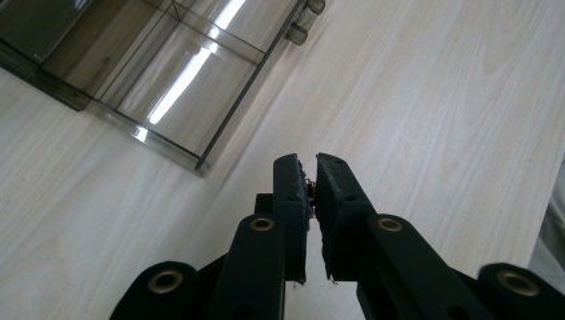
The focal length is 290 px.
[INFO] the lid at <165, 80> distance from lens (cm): 17.9
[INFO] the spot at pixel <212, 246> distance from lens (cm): 16.3
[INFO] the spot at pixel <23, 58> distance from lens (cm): 12.6
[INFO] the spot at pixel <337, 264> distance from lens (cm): 7.9
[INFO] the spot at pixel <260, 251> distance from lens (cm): 6.2
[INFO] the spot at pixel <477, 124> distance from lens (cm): 19.4
